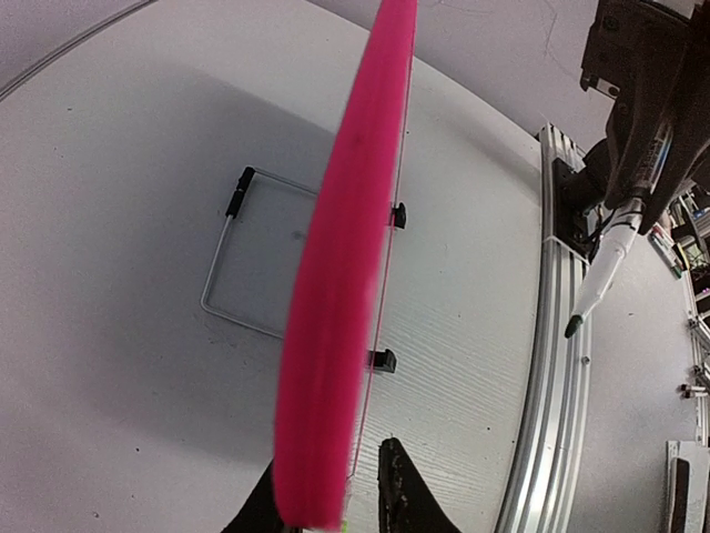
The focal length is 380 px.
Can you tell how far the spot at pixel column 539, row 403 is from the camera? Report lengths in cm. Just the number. 35.8
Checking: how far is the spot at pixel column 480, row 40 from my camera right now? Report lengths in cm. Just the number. 57.0
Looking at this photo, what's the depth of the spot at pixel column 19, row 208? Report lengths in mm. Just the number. 262
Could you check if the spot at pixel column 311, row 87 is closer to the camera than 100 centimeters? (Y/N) Y
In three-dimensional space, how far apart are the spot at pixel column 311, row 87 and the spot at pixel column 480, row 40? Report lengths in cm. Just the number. 34.7
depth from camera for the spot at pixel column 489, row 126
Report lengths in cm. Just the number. 58.8
